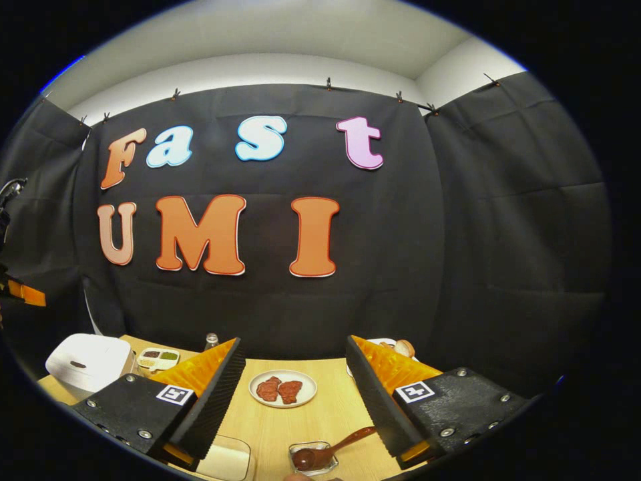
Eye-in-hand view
Tell me the distance from the camera to the spot at x=256, y=162.
A. 152mm
B. 424mm
C. 254mm
D. 709mm
-> D
Tell me the distance from the camera to the spot at x=351, y=279.
A. 781mm
B. 94mm
C. 386mm
D. 191mm
-> A
Tell me the distance from the camera to the spot at x=440, y=329.
A. 730mm
B. 1563mm
-> A
